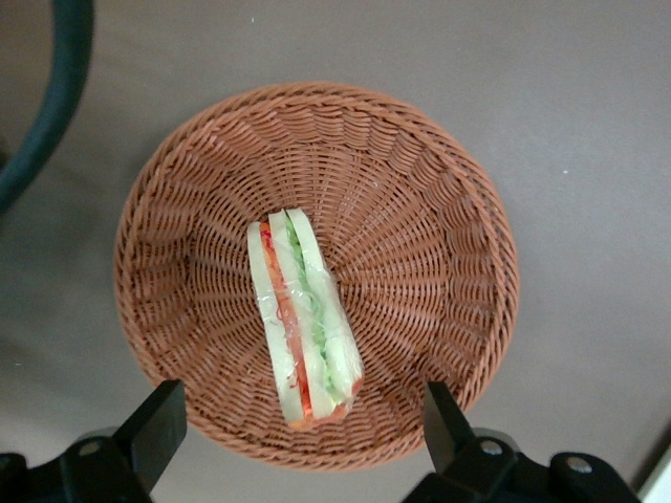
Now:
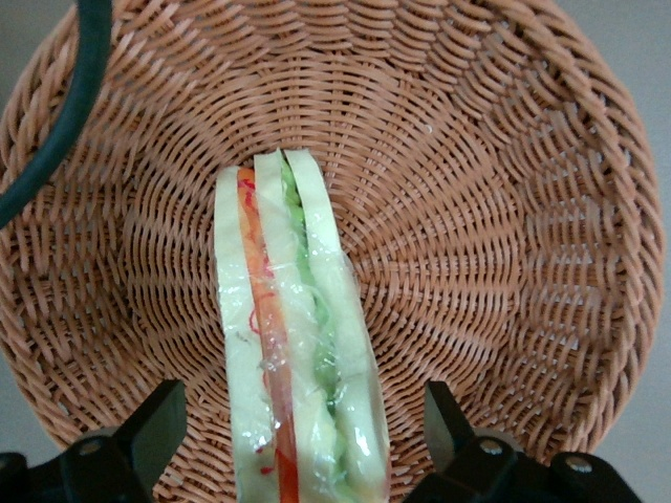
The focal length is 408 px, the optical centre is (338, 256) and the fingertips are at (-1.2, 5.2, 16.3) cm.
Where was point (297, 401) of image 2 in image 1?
[305, 352]
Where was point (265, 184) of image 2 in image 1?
[277, 233]
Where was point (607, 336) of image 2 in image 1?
[492, 304]
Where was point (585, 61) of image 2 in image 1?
[452, 148]
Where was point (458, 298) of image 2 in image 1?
[407, 288]
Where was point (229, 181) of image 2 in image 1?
[255, 232]
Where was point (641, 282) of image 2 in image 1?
[503, 270]
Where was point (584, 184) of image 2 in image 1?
[467, 215]
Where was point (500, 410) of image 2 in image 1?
[442, 358]
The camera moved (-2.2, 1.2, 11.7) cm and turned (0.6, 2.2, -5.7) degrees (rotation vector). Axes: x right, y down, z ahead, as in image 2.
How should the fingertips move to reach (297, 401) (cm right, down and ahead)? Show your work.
Match in image 1: (305, 352)
Lens distortion: small
Corrected for the turn = (305, 352) rotated by (-0.6, -2.2, 5.7) degrees = (279, 352)
Disparity in y = 352 - 401 = -49 px
Pixels from centre = 352 - 256 = 96 px
Depth = (focal length * move down - pixels from centre * move ahead) / disparity = (408 * 1.2 - 96 * 11.7) / (-49) = (489.6 - 1123.2) / (-49) = -633.6 / (-49) = 12.9 cm
Right of the camera = (x - centre x) * depth / focal length = (297 - 338) * 12.9 / 408 = -1.3 cm
Down from the camera = (y - centre y) * depth / focal length = (401 - 256) * 12.9 / 408 = 4.6 cm
From the fingertips = (right, down, depth) - fingertips = (-1.3, 4.6, 12.9) - (-1.2, 5.2, 16.3) = (-0.1, -0.6, -3.4) cm
Between the fingers? maybe
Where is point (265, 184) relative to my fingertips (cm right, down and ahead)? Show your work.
Match in image 1: (277, 233)
Lens distortion: small
Corrected for the turn = (277, 233) rotated by (-0.6, -2.2, 5.7) degrees = (263, 230)
Disparity in y = 230 - 184 = 46 px
Pixels from centre = 230 - 256 = -26 px
Depth = (focal length * move down - pixels from centre * move ahead) / disparity = (408 * 1.2 - (-26) * 11.7) / 46 = (489.6 - (-304.2)) / 46 = 793.8 / 46 = 17.3 cm
Right of the camera = (x - centre x) * depth / focal length = (265 - 338) * 17.3 / 408 = -3.1 cm
Down from the camera = (y - centre y) * depth / focal length = (184 - 256) * 17.3 / 408 = -3.1 cm
From the fingertips = (right, down, depth) - fingertips = (-3.1, -3.1, 17.3) - (-1.2, 5.2, 16.3) = (-1.9, -8.3, 1.0) cm
Between the fingers? no
